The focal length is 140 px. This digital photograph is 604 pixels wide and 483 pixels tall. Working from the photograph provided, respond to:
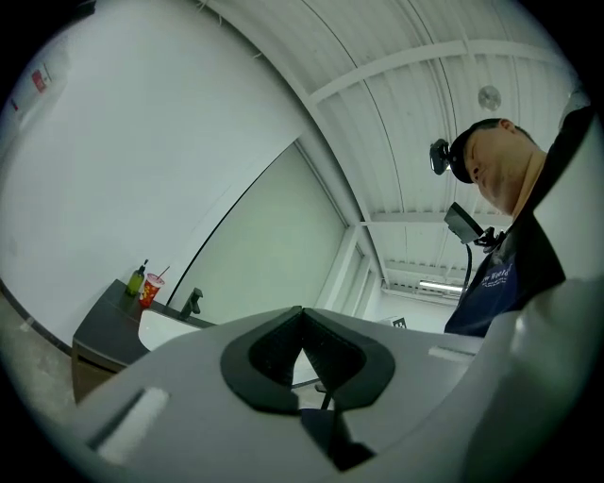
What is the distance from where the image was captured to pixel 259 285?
113.6 cm

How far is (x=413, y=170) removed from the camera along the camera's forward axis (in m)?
1.278

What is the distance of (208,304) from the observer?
83.5cm

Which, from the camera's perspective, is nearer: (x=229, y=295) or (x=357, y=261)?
(x=229, y=295)

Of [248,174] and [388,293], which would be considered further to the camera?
[388,293]

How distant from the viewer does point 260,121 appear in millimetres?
907

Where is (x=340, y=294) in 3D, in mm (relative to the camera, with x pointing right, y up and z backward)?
(681, -923, -2254)

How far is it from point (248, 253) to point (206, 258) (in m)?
0.315

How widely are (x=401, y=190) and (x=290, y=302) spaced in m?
1.929

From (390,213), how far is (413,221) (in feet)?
1.237

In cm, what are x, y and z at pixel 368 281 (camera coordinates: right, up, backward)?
(165.6, -100.7, -316.5)

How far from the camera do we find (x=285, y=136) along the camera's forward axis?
3.562 ft

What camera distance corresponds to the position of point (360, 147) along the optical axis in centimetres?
139.6

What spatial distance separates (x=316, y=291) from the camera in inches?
68.44

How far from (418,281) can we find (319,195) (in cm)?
369.1

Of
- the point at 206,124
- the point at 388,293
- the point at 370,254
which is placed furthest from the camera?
the point at 388,293

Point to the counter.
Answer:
(102,325)

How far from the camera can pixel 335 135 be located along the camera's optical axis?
4.349 feet
